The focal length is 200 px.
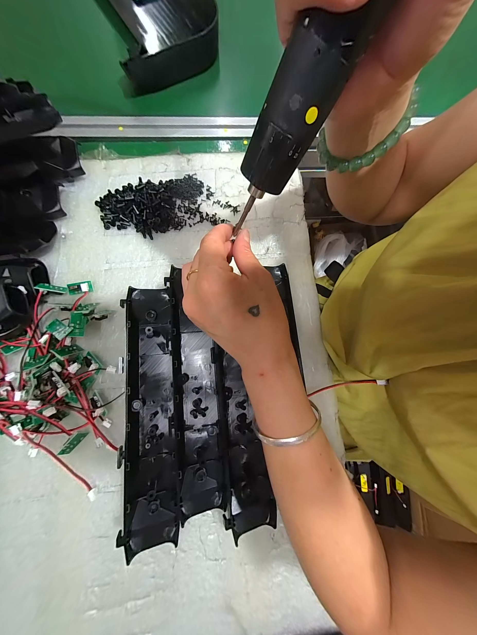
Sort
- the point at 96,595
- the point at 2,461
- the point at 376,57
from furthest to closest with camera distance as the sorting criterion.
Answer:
the point at 2,461, the point at 96,595, the point at 376,57

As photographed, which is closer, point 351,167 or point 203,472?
point 351,167

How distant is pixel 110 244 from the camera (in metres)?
0.275

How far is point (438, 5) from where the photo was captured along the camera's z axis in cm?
8.4

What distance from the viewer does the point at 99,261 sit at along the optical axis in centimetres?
27.0

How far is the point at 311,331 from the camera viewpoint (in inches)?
10.32

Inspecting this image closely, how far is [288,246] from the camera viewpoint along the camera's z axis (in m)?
0.286

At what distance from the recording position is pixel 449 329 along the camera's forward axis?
131 mm

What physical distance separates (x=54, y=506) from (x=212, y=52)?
0.660 meters

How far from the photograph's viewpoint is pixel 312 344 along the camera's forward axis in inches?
10.24

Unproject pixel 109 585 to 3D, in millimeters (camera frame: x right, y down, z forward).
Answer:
(-129, 270, 201)

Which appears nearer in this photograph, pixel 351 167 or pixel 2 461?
pixel 351 167

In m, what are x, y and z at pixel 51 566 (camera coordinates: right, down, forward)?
(-0.191, 0.253, 0.204)

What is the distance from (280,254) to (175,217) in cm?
15.8

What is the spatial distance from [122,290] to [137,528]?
0.261 meters

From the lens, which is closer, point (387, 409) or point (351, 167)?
point (351, 167)

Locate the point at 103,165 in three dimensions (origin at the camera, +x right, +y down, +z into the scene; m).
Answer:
(-0.201, -0.227, 0.298)

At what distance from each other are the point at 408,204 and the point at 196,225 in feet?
0.864

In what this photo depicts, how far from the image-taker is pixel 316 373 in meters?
0.256

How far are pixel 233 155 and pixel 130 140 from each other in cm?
16.6

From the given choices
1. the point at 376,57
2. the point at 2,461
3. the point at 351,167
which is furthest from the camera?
the point at 2,461

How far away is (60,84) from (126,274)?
2.019 feet

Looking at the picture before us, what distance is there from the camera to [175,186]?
29.3 centimetres
